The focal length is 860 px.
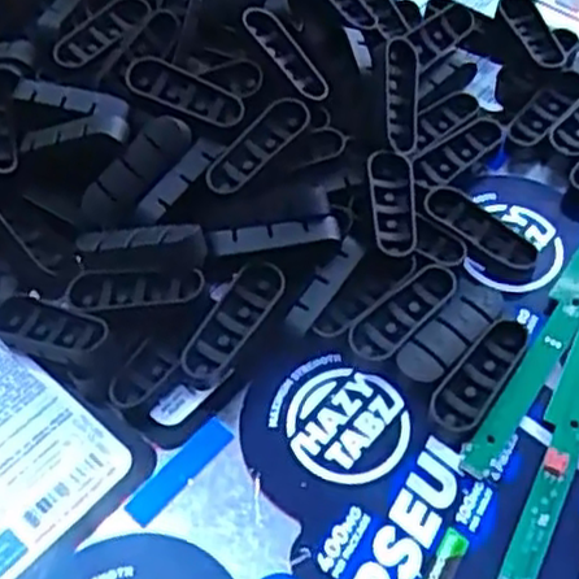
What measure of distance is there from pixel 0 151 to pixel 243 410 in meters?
0.136

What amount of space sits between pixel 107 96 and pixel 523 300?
172mm

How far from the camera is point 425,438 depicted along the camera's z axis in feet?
0.924

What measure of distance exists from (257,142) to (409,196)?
60 mm

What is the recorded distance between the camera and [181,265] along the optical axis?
295 mm

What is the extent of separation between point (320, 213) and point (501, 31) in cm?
13.6

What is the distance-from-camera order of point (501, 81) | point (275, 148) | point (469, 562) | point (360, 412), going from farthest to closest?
1. point (501, 81)
2. point (275, 148)
3. point (360, 412)
4. point (469, 562)

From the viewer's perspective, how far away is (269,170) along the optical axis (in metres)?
0.317

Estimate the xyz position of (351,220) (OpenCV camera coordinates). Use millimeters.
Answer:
(23, -26, 323)

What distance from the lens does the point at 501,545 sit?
265 millimetres

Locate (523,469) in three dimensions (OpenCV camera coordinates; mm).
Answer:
(74, 57, 277)

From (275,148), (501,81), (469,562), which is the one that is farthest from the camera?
(501,81)

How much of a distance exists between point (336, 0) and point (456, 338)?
16.3cm

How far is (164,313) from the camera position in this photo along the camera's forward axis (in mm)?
291

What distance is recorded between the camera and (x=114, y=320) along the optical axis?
0.958ft

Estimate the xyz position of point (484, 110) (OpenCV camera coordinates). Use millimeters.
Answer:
(82, -75, 357)

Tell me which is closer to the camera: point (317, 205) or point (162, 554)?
point (162, 554)

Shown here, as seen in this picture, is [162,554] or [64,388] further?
[64,388]

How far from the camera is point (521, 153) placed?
34.4cm

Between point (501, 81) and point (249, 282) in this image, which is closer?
point (249, 282)

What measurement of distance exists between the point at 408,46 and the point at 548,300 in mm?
117

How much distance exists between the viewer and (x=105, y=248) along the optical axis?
0.302 meters

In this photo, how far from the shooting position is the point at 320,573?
264 millimetres
